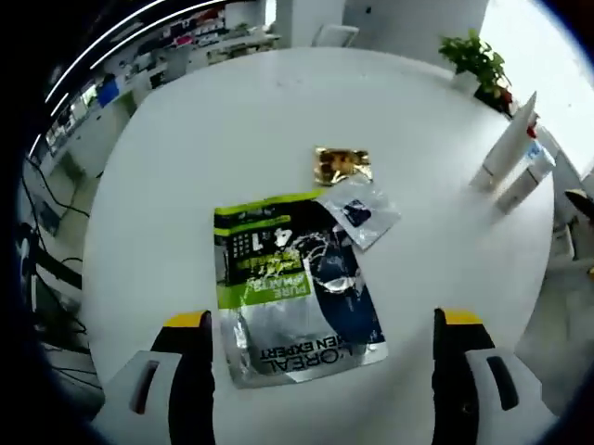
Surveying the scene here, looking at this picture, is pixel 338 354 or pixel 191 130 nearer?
pixel 338 354

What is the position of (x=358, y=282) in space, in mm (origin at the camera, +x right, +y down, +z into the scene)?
(33, 42, 146)

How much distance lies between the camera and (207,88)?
1.168 feet

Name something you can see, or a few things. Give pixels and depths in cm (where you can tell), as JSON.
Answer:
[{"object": "potted plant", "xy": [478, 59]}, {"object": "round white table", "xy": [232, 111], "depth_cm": 27.3}, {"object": "small silver sachet", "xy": [357, 213], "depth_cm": 17.4}, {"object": "white tube", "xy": [506, 144]}, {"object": "clear pump bottle", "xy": [527, 176]}, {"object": "gold sachet", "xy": [342, 164], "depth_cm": 20.9}]

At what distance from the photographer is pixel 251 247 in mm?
154

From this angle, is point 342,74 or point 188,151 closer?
point 188,151

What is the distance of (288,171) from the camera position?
20.2cm

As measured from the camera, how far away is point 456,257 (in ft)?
0.529

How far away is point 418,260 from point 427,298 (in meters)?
0.037

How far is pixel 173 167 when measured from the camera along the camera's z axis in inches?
8.06

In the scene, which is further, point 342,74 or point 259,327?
point 342,74

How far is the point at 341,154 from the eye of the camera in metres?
0.218

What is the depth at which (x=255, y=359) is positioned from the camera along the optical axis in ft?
0.373

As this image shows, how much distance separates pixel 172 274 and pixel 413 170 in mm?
288

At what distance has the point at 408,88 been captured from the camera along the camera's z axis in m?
0.398

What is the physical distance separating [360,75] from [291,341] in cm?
58.7

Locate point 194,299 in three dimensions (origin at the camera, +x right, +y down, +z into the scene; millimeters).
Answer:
(-101, 59, 132)

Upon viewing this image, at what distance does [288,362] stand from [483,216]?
275 mm
